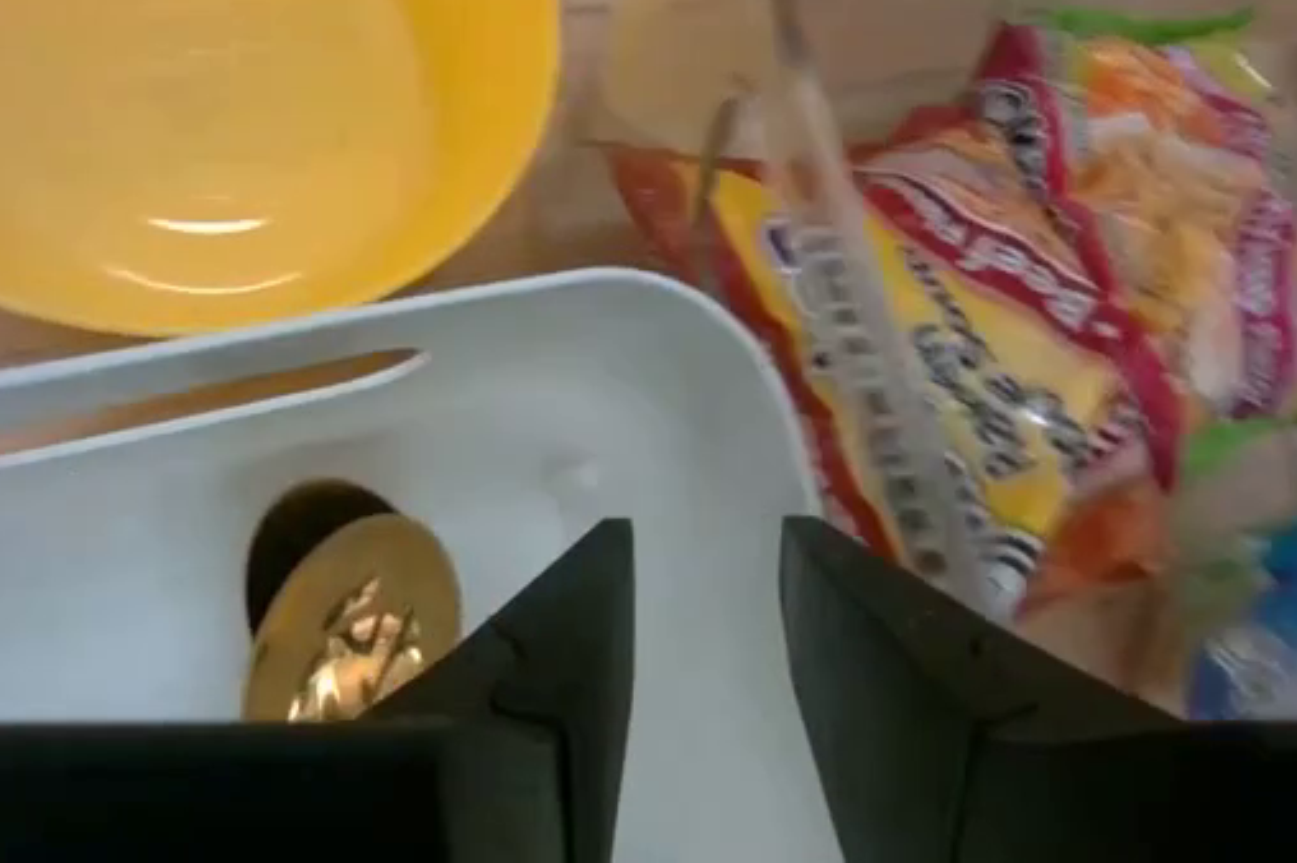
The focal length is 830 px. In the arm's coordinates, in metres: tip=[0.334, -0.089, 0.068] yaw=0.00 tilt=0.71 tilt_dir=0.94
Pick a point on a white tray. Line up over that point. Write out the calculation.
White tray: at (34, 570)
Going straight down, the gripper lands at: (535, 565)
Gap right in the picture ~ -0.087 m
Gap up in the picture ~ -0.002 m
Picture right, in the arm's axes = (cos(yaw), sin(yaw)) = (cos(0.00), sin(0.00)) = (1.000, 0.000)
Picture up, in the arm's axes = (-sin(yaw), cos(yaw)) = (0.000, 1.000)
Move = gap right * picture right + gap up * picture up = -0.087 * (1.000, 0.000) + (-0.002) * (0.000, 1.000) = (-0.087, -0.002) m
Target = tip + move = (0.334, -0.089) + (-0.087, -0.002) = (0.247, -0.091) m
Distance to move = sqrt((-0.087)**2 + (-0.002)**2) = 0.087 m
Lined up before the move (within 0.02 m)? 0.087 >= 0.02, so no
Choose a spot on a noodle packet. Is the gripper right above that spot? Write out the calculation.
Noodle packet: at (1129, 118)
Going straight down, the gripper lands at: (535, 565)
Gap right in the picture ~ 0.139 m
Gap up in the picture ~ 0.112 m
Picture right, in the arm's axes = (cos(yaw), sin(yaw)) = (cos(0.00), sin(0.00)) = (1.000, 0.000)
Picture up, in the arm's axes = (-sin(yaw), cos(yaw)) = (0.000, 1.000)
Move = gap right * picture right + gap up * picture up = 0.139 * (1.000, 0.000) + 0.112 * (0.000, 1.000) = (0.139, 0.112) m
Target = tip + move = (0.334, -0.089) + (0.139, 0.112) = (0.473, 0.023) m
Distance to move = sqrt(0.139**2 + 0.112**2) = 0.179 m
Lined up (within 0.02 m)? 0.179 >= 0.02, so no
